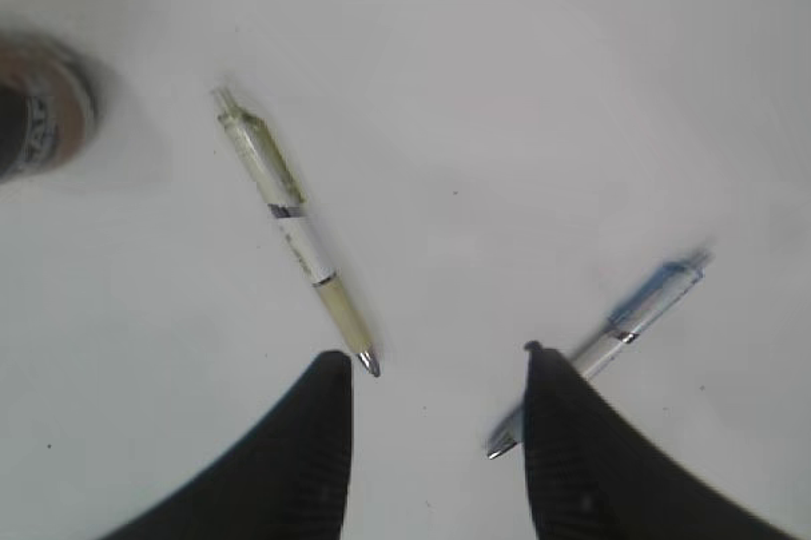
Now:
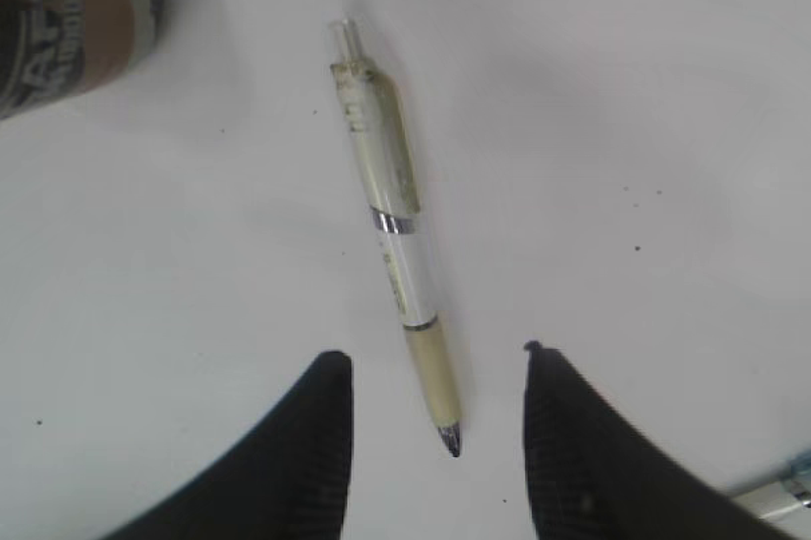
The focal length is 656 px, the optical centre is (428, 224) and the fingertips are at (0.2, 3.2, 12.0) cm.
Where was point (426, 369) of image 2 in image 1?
[337, 312]
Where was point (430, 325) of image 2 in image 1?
[331, 279]
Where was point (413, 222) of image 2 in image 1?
[301, 209]
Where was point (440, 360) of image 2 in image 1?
[345, 304]
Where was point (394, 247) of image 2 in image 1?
[292, 229]
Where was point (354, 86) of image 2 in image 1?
[236, 125]
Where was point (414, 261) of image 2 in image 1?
[309, 236]
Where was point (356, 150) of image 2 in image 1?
[247, 168]
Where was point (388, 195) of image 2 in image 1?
[278, 193]
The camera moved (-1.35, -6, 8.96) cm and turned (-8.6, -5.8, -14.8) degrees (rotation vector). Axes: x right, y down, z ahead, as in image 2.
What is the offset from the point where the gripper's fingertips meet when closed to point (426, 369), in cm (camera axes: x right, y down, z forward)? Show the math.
In image 1: (337, 312)
Lens distortion: small
Corrected for the turn = (337, 312) rotated by (8.6, 5.8, 14.8) degrees = (397, 196)
Parallax in y = 196 - 369 = -173 px
Pixels from centre = 196 - 224 = -28 px
Depth = (focal length * move down - pixels from centre * move ahead) / parallax = (656 * (-6) - (-28) * 8.96) / (-173) = (-3936 - (-250.88)) / (-173) = -3685.12 / (-173) = 21.3 cm
Right of the camera = (x - centre x) * depth / focal length = (426 - 428) * 21.3 / 656 = -0.1 cm
Down from the camera = (y - centre y) * depth / focal length = (369 - 224) * 21.3 / 656 = 4.7 cm
Offset = (right, down, depth) - fingertips = (-0.1, 4.7, 21.3) - (0.2, 3.2, 12.0) = (-0.3, 1.5, 9.3) cm
Between the fingers? no
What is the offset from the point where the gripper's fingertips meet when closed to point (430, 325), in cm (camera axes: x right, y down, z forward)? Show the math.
In image 1: (331, 279)
Lens distortion: small
Corrected for the turn = (331, 279) rotated by (8.6, 5.8, 14.8) degrees = (399, 163)
Parallax in y = 163 - 325 = -162 px
Pixels from centre = 163 - 224 = -61 px
Depth = (focal length * move down - pixels from centre * move ahead) / parallax = (656 * (-6) - (-61) * 8.96) / (-162) = (-3936 - (-546.56)) / (-162) = -3389.44 / (-162) = 20.9 cm
Right of the camera = (x - centre x) * depth / focal length = (430 - 428) * 20.9 / 656 = 0.1 cm
Down from the camera = (y - centre y) * depth / focal length = (325 - 224) * 20.9 / 656 = 3.2 cm
Offset = (right, down, depth) - fingertips = (0.1, 3.2, 20.9) - (0.2, 3.2, 12.0) = (-0.1, 0.0, 8.9) cm
Between the fingers? no
